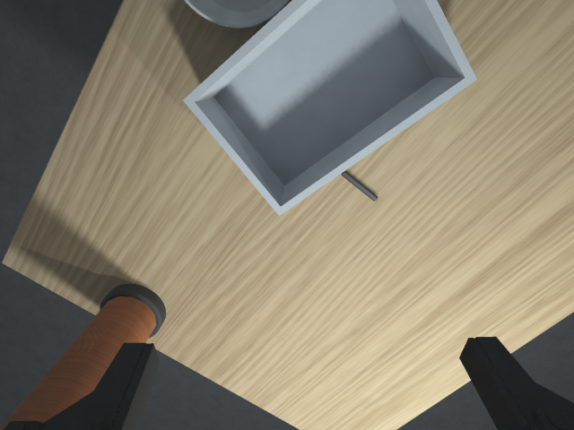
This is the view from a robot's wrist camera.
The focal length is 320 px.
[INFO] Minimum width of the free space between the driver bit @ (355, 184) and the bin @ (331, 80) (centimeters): 2
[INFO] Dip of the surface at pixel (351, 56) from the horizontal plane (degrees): 0
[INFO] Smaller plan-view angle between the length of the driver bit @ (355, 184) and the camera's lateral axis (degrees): 38
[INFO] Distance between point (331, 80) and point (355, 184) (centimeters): 12
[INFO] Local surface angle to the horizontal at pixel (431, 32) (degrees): 90
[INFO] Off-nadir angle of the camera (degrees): 24
